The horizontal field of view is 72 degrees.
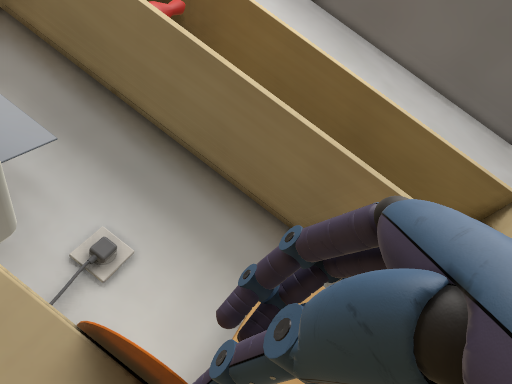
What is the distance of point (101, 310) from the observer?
63.5cm

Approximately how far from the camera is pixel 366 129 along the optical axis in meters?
0.950

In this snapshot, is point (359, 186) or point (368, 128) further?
point (368, 128)

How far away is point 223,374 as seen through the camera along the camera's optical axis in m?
0.139

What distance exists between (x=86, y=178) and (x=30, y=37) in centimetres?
46.6

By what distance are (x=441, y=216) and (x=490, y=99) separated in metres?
1.884

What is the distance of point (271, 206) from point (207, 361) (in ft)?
1.255

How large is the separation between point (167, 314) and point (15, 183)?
39.7cm

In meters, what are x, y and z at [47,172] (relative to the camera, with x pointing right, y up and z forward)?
(-0.435, 0.041, 0.741)

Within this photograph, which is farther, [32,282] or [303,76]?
[303,76]

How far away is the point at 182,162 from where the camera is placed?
35.04 inches

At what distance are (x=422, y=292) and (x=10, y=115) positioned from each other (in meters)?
0.753

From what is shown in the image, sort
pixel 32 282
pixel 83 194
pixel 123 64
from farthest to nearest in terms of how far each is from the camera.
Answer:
1. pixel 123 64
2. pixel 83 194
3. pixel 32 282

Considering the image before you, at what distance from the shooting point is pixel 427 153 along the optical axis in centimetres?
90.7

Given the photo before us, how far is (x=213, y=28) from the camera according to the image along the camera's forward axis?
3.265 ft

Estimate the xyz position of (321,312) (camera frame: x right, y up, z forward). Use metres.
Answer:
(0.018, -0.034, 0.100)

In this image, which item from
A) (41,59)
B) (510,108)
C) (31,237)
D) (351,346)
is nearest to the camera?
(351,346)

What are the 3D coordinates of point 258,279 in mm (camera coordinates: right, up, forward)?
(1, -44, 179)

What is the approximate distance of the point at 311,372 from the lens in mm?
106

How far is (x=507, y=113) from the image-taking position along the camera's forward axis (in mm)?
1627

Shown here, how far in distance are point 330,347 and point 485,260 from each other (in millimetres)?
44

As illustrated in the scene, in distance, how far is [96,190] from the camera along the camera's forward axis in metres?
0.760

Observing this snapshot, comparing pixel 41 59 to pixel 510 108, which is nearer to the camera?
pixel 41 59
